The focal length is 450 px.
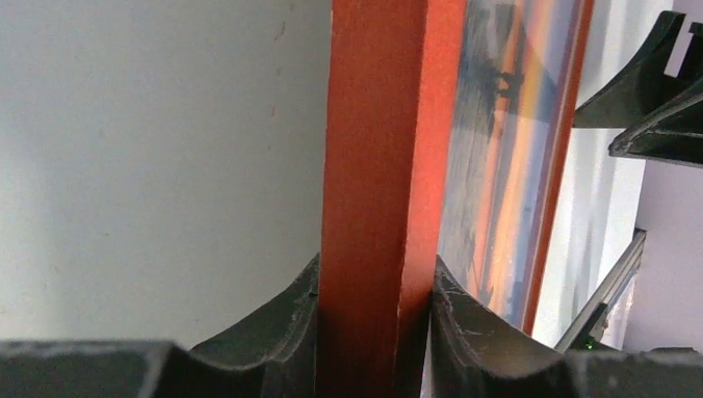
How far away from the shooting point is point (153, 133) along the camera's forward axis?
14.9 cm

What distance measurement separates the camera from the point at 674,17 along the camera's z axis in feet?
1.159

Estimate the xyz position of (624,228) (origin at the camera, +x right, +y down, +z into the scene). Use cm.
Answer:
(42.6, 4.5, 66.5)

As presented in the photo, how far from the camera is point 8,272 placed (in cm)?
13.2

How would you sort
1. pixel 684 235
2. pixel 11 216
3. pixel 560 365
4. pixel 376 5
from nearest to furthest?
pixel 560 365 < pixel 376 5 < pixel 11 216 < pixel 684 235

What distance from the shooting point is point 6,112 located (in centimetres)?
12.3

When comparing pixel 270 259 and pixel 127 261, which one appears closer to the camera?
pixel 127 261

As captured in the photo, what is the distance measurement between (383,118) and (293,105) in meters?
0.101

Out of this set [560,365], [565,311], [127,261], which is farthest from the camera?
[565,311]

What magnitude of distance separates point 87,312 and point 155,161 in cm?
5.3

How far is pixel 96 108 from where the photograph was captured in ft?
0.448

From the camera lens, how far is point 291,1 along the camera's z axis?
0.564 feet

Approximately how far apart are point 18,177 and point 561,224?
44.6cm

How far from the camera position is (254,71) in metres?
0.168

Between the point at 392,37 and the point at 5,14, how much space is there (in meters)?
0.101

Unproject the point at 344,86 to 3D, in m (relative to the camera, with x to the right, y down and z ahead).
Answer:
(-0.001, -0.023, 0.092)

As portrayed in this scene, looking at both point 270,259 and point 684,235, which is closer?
point 270,259

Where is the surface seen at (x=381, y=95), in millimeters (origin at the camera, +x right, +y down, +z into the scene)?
(6, -21, 89)

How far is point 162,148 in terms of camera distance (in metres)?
0.152

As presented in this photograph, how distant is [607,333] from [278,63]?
77.6 cm

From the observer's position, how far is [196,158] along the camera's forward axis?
16.1 cm

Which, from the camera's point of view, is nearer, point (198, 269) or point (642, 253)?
point (198, 269)

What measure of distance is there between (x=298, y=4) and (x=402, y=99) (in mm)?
108
